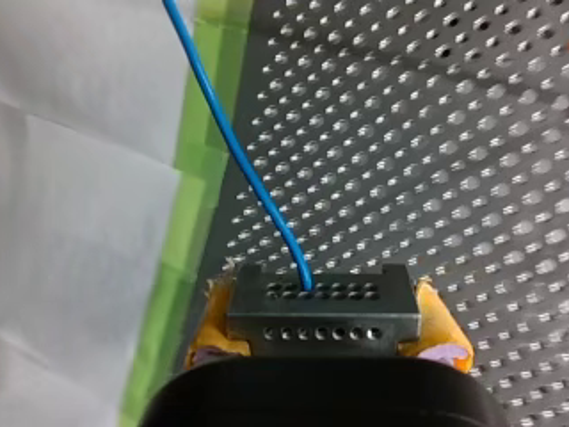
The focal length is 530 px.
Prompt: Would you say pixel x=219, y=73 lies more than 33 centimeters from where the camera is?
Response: Yes

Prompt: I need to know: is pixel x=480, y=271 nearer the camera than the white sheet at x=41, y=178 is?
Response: Yes

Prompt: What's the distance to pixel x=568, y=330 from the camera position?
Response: 33.1 centimeters

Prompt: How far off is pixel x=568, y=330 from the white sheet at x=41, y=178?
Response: 47.7 centimeters

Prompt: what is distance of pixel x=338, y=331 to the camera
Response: 12.2 centimeters

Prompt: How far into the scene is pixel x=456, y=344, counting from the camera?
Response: 11.8 centimeters

